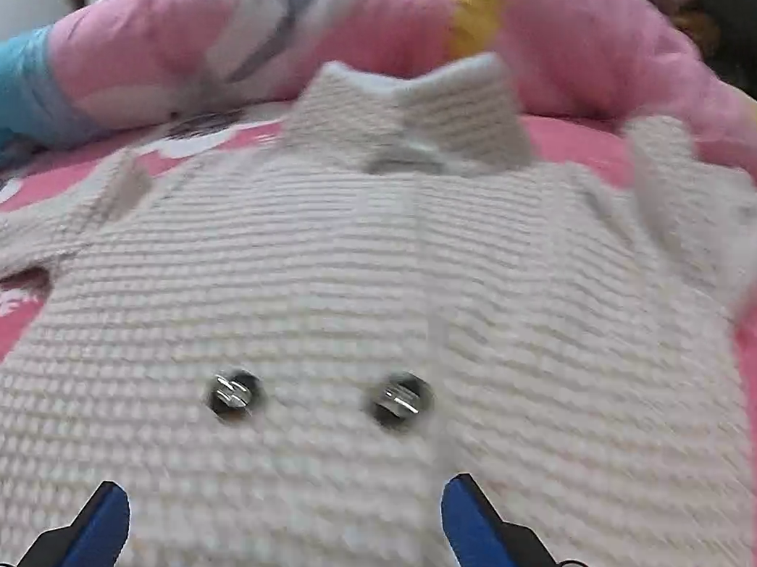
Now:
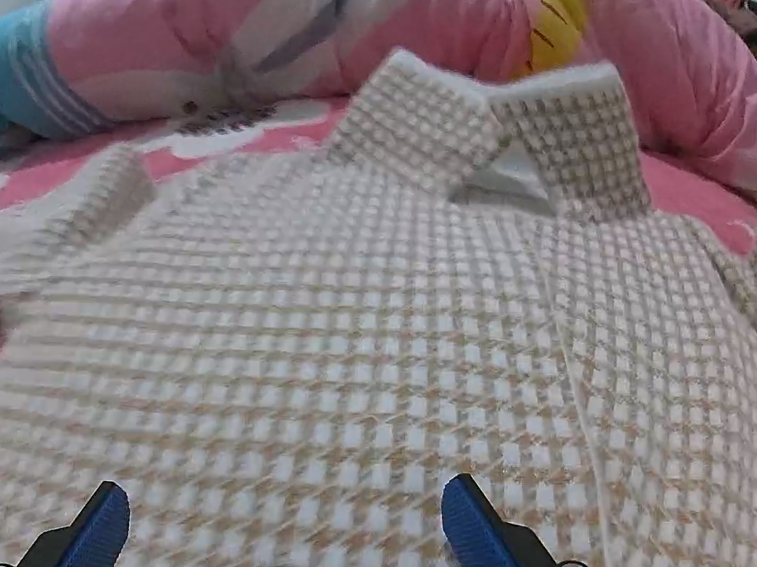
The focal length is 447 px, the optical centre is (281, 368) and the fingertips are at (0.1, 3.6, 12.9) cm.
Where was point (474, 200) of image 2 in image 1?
[389, 171]
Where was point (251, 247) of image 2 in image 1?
[219, 219]
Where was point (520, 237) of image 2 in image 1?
[414, 195]
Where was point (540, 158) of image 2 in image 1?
[437, 133]
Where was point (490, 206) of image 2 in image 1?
[401, 173]
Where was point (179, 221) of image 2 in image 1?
[168, 205]
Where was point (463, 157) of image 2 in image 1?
[377, 139]
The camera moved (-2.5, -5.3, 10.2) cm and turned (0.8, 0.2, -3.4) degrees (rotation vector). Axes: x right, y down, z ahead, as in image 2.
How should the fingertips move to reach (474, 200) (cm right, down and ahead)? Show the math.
Match in image 1: (389, 171)
Lens distortion: too large to triangulate
Depth ≈ 25.5 cm
Right of the camera ≈ 12.5 cm
Down from the camera ≈ -10.8 cm
Offset = (right, down, depth) − fingertips = (12.5, -10.8, 25.5) − (0.1, 3.6, 12.9) = (12.4, -14.4, 12.6) cm
Between the fingers? no
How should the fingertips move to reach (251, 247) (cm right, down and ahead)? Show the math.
Match in image 1: (219, 219)
Lens distortion: too large to triangulate
Depth ≈ 23.4 cm
Right of the camera ≈ -1.6 cm
Down from the camera ≈ -6.5 cm
Offset = (right, down, depth) − fingertips = (-1.6, -6.5, 23.4) − (0.1, 3.6, 12.9) = (-1.7, -10.1, 10.5) cm
Between the fingers? no
